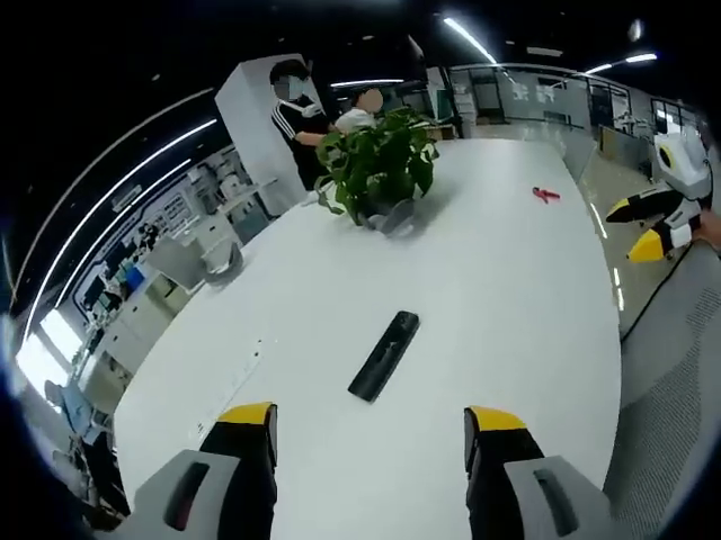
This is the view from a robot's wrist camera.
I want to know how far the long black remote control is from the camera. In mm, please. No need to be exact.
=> 336 mm
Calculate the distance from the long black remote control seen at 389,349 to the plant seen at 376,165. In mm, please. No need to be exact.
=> 431 mm
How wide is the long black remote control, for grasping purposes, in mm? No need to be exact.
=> 42 mm
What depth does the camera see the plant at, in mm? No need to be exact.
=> 525 mm
